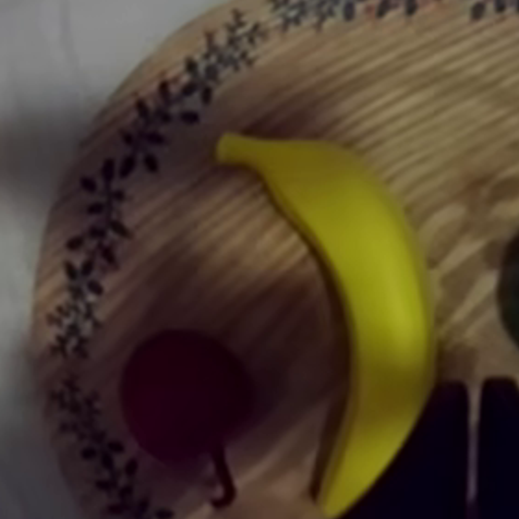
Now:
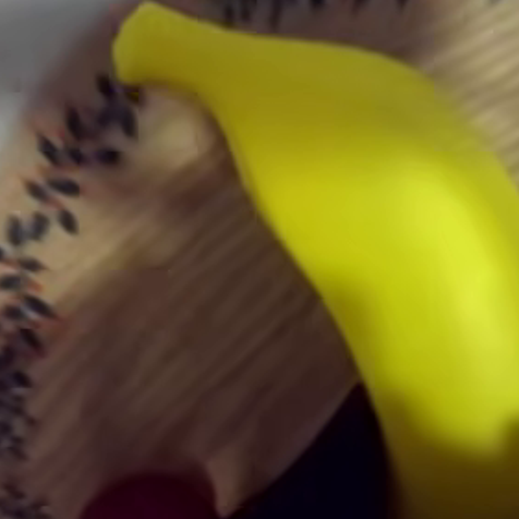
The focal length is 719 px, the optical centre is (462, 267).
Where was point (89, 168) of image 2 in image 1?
[172, 124]
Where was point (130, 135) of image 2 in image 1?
[205, 101]
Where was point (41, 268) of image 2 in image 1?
[125, 198]
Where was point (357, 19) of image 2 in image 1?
[375, 27]
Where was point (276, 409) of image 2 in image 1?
[301, 320]
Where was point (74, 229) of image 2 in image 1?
[155, 169]
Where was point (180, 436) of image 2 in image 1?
[222, 341]
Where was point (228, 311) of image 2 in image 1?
[269, 238]
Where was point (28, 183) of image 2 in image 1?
[123, 133]
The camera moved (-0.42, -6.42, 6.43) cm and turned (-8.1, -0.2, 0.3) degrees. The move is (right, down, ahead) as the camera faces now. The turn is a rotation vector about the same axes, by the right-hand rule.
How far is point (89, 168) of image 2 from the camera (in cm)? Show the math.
In image 1: (172, 124)
Lens distortion: too large to triangulate
Depth by eye: about 19.1 cm
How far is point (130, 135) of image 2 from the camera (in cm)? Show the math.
In image 1: (205, 101)
Lens distortion: too large to triangulate
Depth by eye: about 19.2 cm
